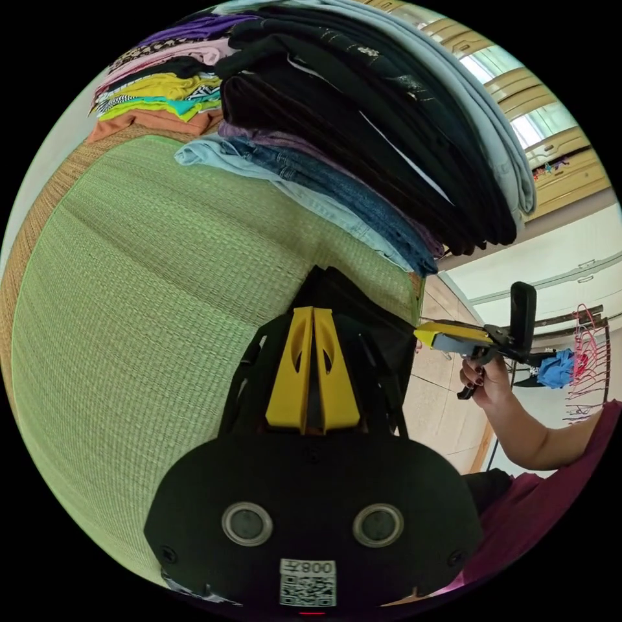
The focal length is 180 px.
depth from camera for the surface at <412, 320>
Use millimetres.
Somewhere near 490 mm.

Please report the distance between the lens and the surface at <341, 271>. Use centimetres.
I'd say 42.8 cm.

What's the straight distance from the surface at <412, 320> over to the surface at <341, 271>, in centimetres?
Roughly 25.8 cm in a straight line.

